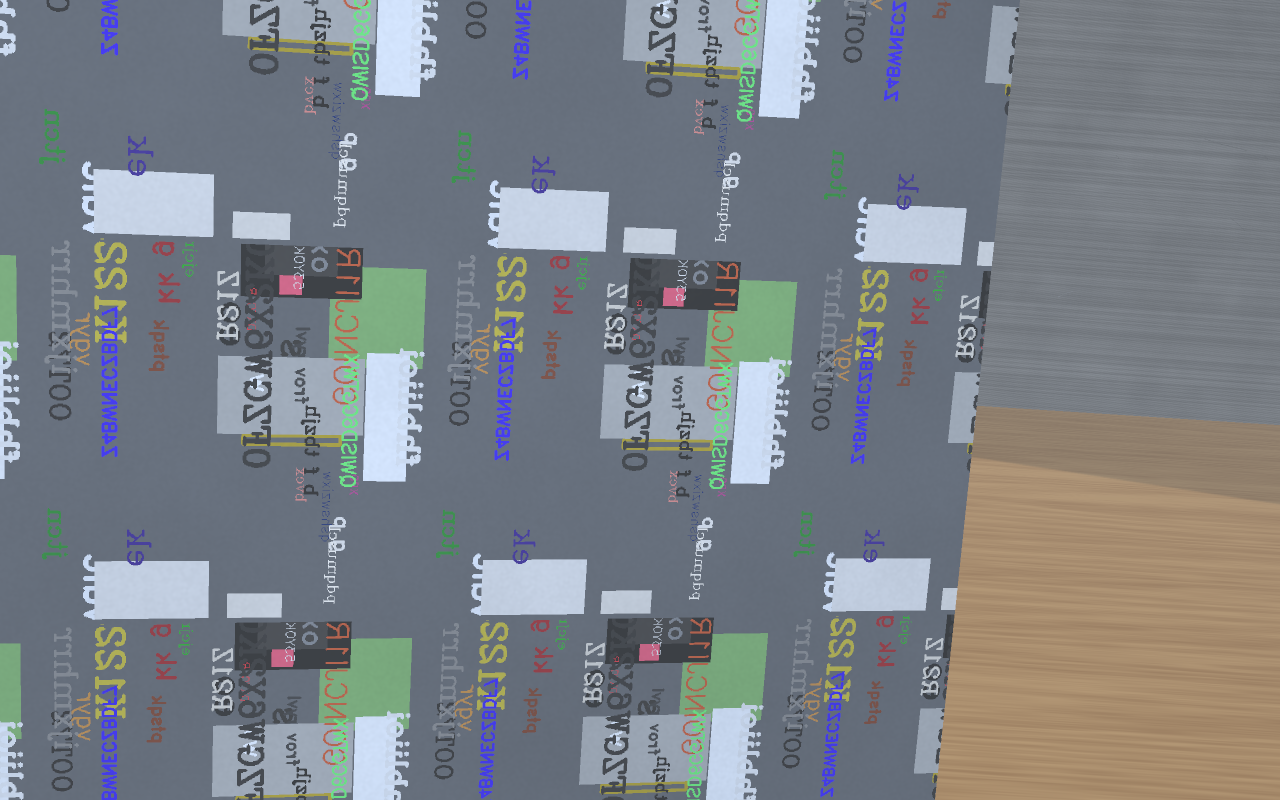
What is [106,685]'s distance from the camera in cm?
26.5

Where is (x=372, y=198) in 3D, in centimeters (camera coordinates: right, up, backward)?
(-4.0, 3.0, -25.8)

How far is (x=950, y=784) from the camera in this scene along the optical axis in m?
0.421

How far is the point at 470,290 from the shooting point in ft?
0.866

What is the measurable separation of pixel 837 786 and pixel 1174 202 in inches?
29.79

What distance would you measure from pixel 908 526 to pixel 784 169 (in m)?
0.064

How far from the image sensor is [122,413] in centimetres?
25.7

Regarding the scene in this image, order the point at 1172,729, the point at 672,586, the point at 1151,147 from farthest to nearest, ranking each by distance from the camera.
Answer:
the point at 1151,147 → the point at 1172,729 → the point at 672,586

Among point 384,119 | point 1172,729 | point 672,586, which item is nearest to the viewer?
point 384,119

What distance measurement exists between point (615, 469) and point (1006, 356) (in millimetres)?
756

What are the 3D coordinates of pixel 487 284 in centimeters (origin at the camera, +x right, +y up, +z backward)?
(-2.4, 1.8, -26.4)

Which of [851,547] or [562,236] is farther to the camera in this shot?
[851,547]

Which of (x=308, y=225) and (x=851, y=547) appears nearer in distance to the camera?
(x=308, y=225)

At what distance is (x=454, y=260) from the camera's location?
26.2 centimetres

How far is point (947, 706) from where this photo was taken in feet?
1.549

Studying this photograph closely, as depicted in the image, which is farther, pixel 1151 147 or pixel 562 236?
pixel 1151 147

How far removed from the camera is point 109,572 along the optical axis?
0.261 meters

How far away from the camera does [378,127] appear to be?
0.256 m

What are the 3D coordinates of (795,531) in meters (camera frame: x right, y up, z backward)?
(0.026, -0.022, -0.284)

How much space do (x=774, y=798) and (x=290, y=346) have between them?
113 millimetres

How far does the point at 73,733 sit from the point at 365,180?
0.097 metres

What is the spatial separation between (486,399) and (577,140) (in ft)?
0.140

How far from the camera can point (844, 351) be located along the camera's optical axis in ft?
0.916
